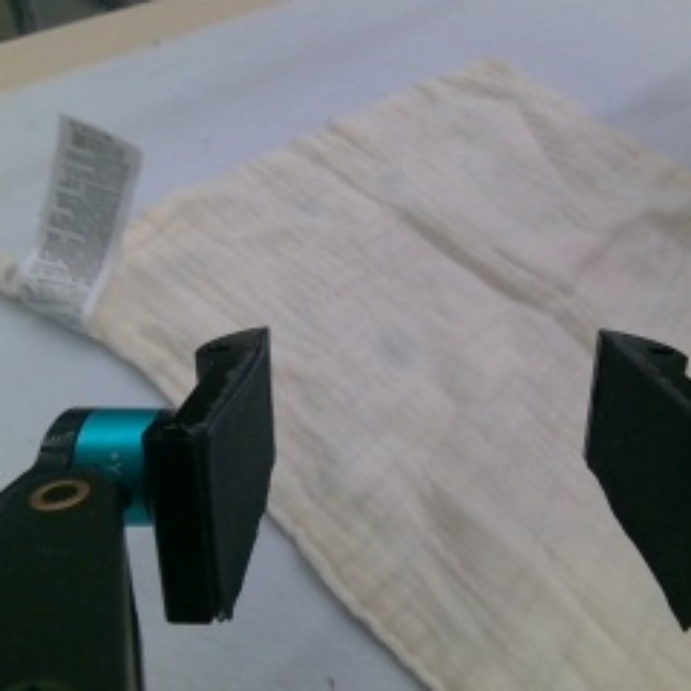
For a 62 mm opening, is the label located at (82, 217) narrow enough? Yes or no?
Yes
What is the length of the label located at (82, 217) at its widest or tallest, whichever is longer? (Unit: mm) Just the number.
71
How far is the label located at (82, 217) to the cloth located at (482, 272)? (Unit: mm) Just the number.
165
Which is nearer in depth, the label located at (82, 217) or the cloth located at (482, 272)?
label
